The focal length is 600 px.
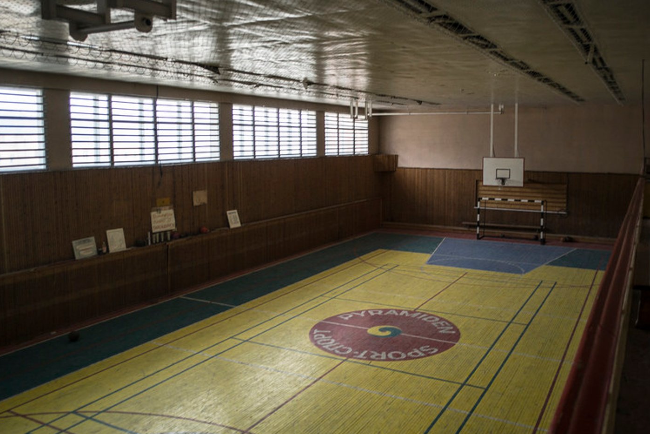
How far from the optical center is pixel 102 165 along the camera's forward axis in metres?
11.6

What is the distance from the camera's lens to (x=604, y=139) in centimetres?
1908

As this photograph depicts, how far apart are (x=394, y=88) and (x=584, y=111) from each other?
28.5 feet

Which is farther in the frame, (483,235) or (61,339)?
(483,235)

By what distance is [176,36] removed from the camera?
733cm

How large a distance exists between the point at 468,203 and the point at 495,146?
2174mm

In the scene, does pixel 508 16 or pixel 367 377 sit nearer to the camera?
pixel 508 16

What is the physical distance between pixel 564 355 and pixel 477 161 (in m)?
13.4

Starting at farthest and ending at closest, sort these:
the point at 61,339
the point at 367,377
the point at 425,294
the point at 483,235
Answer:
the point at 483,235
the point at 425,294
the point at 61,339
the point at 367,377

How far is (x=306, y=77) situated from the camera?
1178 cm

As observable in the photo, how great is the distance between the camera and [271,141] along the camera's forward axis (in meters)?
17.1

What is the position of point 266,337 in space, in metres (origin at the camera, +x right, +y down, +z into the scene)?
(-0.92, 1.89, 9.38)

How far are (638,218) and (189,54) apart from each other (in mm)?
6410

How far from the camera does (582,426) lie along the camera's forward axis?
51.2 inches

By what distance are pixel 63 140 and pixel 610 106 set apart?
1602 cm

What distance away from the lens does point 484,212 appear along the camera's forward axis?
20.3 meters

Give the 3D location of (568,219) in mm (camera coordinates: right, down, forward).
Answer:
(7696, 70, 19037)

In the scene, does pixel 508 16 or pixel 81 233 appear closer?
pixel 508 16

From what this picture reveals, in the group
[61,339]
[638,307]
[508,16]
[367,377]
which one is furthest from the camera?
[61,339]

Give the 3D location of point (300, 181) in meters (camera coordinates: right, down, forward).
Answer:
(-0.69, -1.00, 17.05)

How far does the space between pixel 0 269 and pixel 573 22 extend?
863 centimetres

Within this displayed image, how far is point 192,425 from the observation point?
6.38m

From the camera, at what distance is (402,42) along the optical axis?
7.68 meters
